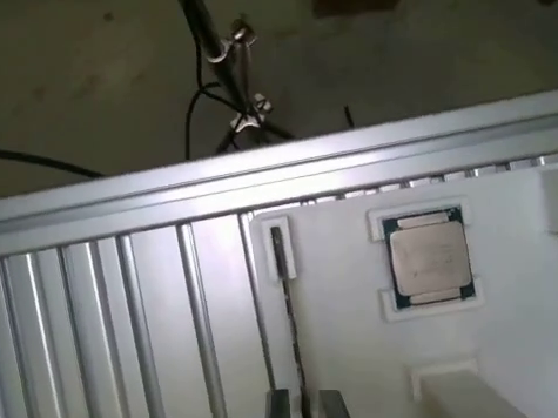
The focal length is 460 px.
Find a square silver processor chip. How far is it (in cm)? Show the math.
Location: (429, 245)
Edge pixels: (423, 216), (437, 301)
Span in the image = √((437 − 423)² + (301 − 216)²) = 86 px
Actual span ≈ 4.8 cm
Depth = focal length × actual span ÷ span in the image = 460 × 4.8 ÷ 86 = 25.7 cm
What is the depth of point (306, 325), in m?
0.28
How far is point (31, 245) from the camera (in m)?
0.29
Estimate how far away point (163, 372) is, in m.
0.29
